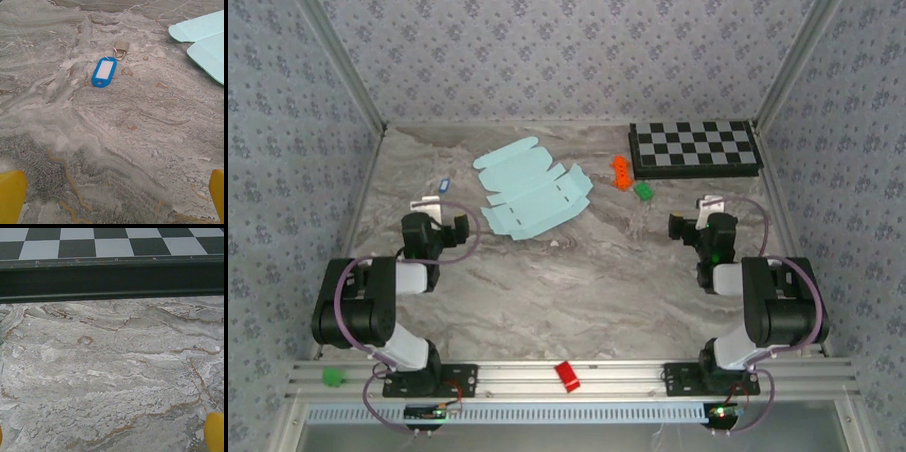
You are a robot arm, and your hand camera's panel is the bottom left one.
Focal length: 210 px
fingertips to the checkerboard near [116, 250]: 2 cm right / 7 cm up / 18 cm forward
